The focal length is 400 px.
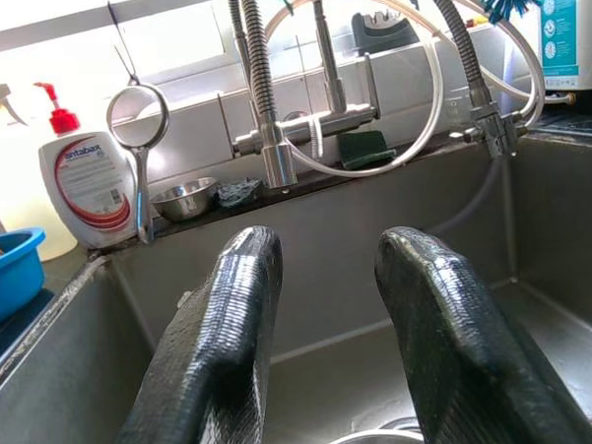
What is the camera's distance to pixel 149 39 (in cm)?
54.1

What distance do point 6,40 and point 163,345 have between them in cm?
55.0

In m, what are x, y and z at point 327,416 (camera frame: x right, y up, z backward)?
(0.036, -0.222, -0.448)

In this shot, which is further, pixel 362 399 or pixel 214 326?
pixel 362 399

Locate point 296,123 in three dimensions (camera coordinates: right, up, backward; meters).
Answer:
(0.001, 0.121, -0.476)

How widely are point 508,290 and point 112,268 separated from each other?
52.8 centimetres

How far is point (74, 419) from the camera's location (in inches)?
12.41

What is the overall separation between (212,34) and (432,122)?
1.097 feet

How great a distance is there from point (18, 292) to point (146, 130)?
23.0cm

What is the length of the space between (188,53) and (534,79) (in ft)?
1.461

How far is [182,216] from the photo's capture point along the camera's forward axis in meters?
0.470

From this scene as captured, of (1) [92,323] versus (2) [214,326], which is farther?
(1) [92,323]

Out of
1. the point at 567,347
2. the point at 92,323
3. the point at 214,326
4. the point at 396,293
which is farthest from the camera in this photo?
the point at 567,347

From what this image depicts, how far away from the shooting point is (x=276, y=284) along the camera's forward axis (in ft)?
0.284

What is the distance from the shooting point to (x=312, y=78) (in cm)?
49.7

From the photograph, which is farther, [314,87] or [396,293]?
[314,87]

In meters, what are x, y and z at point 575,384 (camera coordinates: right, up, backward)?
(0.288, -0.167, -0.398)

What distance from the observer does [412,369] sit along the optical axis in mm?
79

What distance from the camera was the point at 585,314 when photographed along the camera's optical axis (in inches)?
17.66

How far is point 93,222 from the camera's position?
17.72 inches

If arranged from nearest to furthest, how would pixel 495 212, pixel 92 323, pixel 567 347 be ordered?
pixel 92 323 < pixel 567 347 < pixel 495 212

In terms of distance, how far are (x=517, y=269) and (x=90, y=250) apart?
1.843 feet

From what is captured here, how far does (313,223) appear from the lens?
49.6cm
